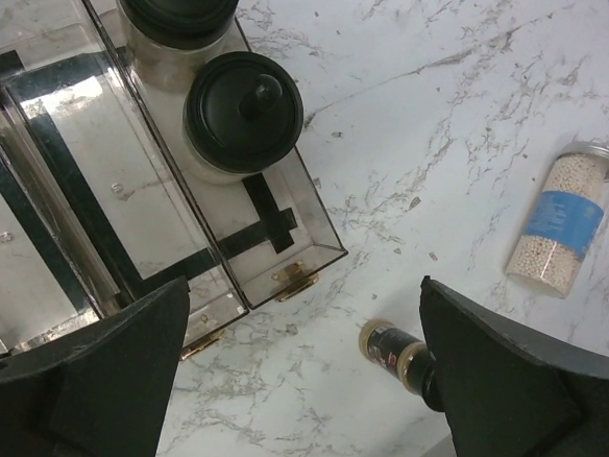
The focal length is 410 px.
estimated depth of the spot at pixel (180, 206): 12.4 inches
the spot at pixel (400, 293) depth from viewpoint: 15.1 inches
estimated depth of the spot at pixel (348, 325): 14.5 inches
the beige-filled blue-labelled bottle @ (561, 218) z distance from camera: 15.1 inches
the slim brown spice bottle @ (399, 351) distance from viewpoint: 12.4 inches
the spot at pixel (90, 93) depth estimate: 11.4 inches
the spot at pixel (230, 245) compared to the spot at pixel (154, 352), nearer: The spot at pixel (154, 352)
d(the spot at pixel (348, 325), the beige-filled blue-labelled bottle @ (561, 218)): 9.0 inches
